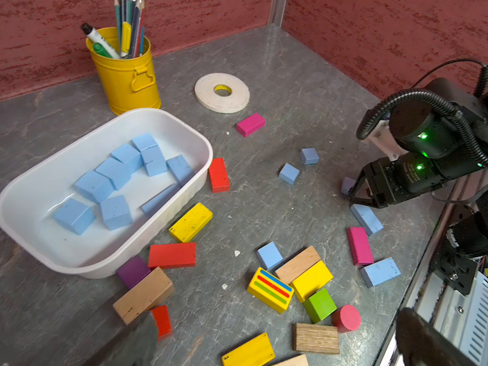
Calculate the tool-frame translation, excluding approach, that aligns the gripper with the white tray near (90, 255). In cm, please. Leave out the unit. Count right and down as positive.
-24.8, 13.9

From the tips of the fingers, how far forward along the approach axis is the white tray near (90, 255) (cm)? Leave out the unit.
18.7

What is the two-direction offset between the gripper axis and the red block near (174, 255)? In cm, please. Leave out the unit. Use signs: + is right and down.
-14.1, 14.8

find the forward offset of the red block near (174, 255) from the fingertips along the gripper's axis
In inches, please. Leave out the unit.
7.7

